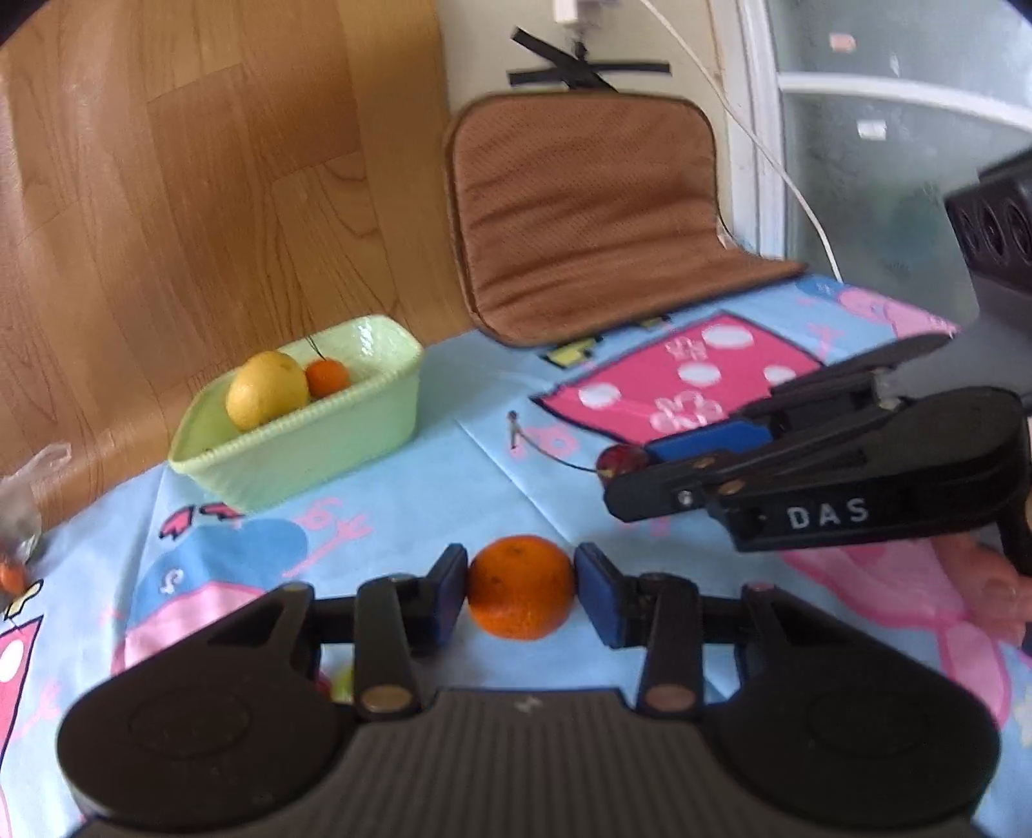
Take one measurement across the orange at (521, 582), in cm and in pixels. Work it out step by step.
Physical size ≈ 3.3 cm
Edges: (521, 535), (521, 641)
Size in pixels = 641 - 535 = 106 px
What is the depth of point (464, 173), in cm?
41.0
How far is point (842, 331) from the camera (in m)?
0.333
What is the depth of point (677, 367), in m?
0.321
